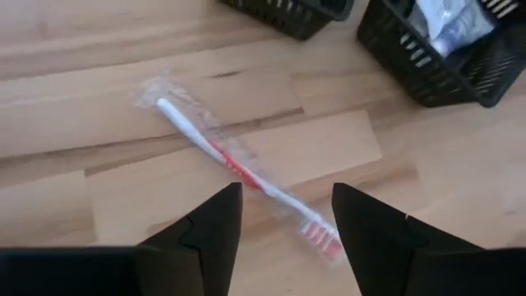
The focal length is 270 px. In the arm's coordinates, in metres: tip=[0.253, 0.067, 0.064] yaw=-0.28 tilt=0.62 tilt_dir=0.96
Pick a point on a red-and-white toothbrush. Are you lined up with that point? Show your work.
Red-and-white toothbrush: pixel (239, 168)
Spot straight below the gripper: (255, 203)
Offset right in the picture ≈ -0.011 m
Offset up in the picture ≈ 0.024 m
Picture right, in the arm's axes = (cos(yaw), sin(yaw)) = (cos(-0.28), sin(-0.28)) = (0.961, -0.276)
Picture up, in the arm's axes = (-sin(yaw), cos(yaw)) = (0.276, 0.961)
Move = offset right × picture right + offset up × picture up = -0.011 × (0.961, -0.276) + 0.024 × (0.276, 0.961) = (-0.004, 0.026) m
Target = tip + move = (0.253, 0.067) + (-0.004, 0.026) = (0.249, 0.093) m
Distance to move = √((-0.004)² + 0.026²) = 0.026 m
Lined up (within 0.02 m)? 0.026 ≥ 0.02, so no
